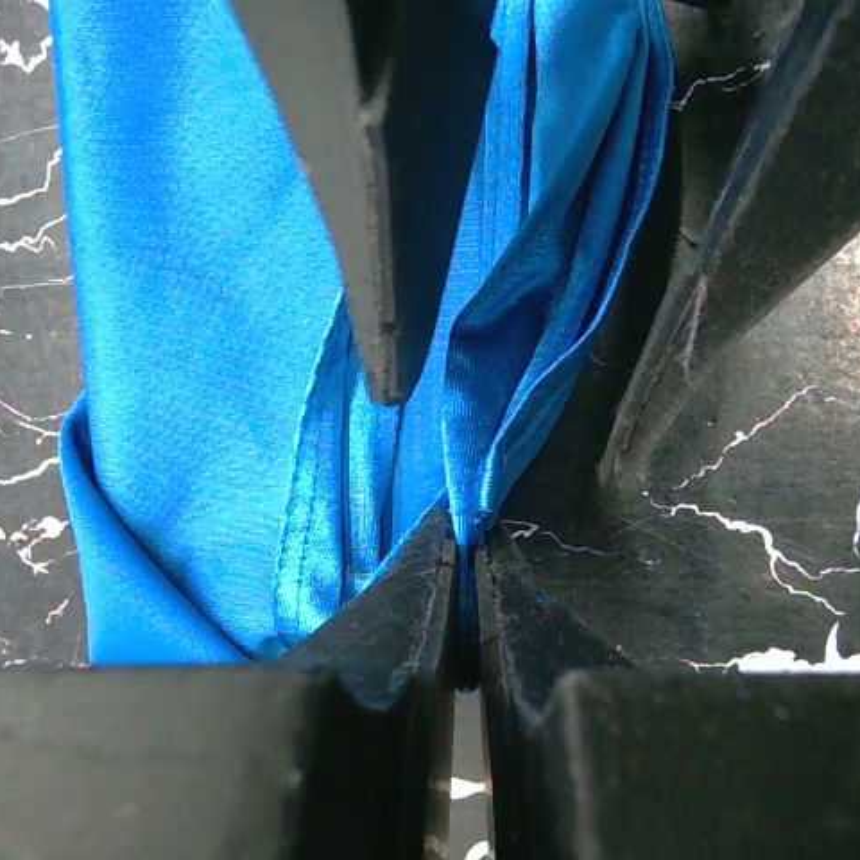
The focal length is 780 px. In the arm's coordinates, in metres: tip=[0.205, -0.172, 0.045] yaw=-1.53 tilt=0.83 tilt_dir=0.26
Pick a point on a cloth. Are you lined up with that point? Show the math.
Cloth: at (253, 482)
Spot straight below the gripper: (503, 502)
Gap right in the picture ~ -0.058 m
Gap up in the picture ~ 0.004 m
Picture right, in the arm's axes = (cos(yaw), sin(yaw)) = (cos(-1.53), sin(-1.53)) = (0.041, -0.999)
Picture up, in the arm's axes = (-sin(yaw), cos(yaw)) = (0.999, 0.041)
Move = gap right * picture right + gap up * picture up = -0.058 * (0.041, -0.999) + 0.004 * (0.999, 0.041) = (0.002, 0.058) m
Target = tip + move = (0.205, -0.172) + (0.002, 0.058) = (0.207, -0.114) m
Length of the move = sqrt(0.002**2 + 0.058**2) = 0.058 m
Lined up (within 0.02 m)? 0.058 >= 0.02, so no
